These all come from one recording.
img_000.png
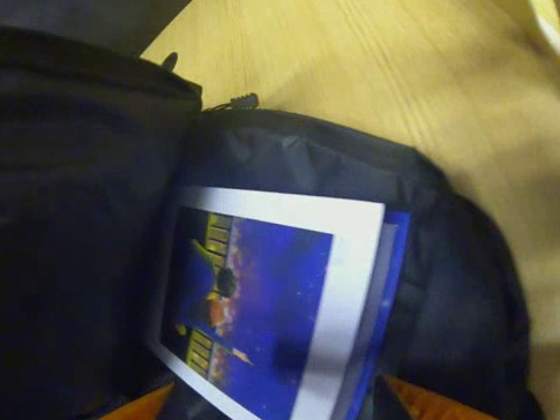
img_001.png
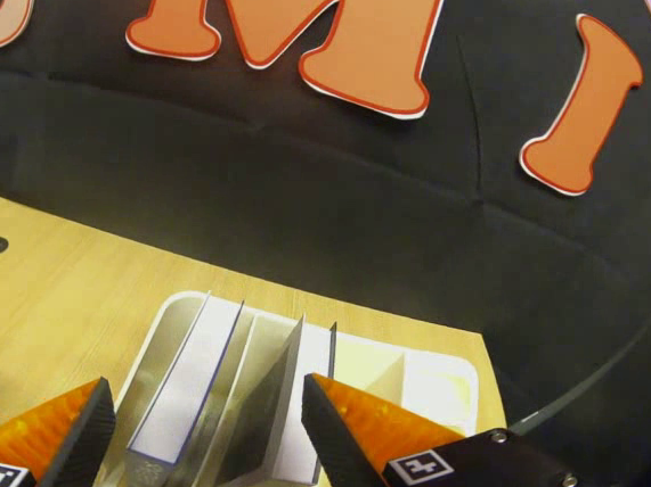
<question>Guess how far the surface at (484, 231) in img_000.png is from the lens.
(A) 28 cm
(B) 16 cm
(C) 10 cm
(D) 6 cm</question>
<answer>B</answer>
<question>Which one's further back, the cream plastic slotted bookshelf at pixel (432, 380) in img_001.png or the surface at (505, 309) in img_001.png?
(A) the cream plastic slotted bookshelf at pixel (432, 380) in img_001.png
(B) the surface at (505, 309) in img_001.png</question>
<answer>B</answer>
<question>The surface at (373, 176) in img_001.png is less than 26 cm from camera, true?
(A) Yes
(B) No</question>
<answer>B</answer>
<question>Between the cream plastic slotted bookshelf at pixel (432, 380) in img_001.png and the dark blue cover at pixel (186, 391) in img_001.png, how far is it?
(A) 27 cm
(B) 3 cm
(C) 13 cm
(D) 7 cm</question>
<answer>A</answer>
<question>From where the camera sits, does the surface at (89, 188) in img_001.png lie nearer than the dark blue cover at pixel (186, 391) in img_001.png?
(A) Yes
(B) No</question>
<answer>B</answer>
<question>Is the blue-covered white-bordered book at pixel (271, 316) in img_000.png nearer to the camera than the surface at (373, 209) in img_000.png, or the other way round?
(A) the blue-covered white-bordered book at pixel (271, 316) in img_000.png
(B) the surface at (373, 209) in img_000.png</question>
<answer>B</answer>
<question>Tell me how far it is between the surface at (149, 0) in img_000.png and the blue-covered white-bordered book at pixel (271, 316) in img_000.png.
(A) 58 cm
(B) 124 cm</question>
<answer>A</answer>
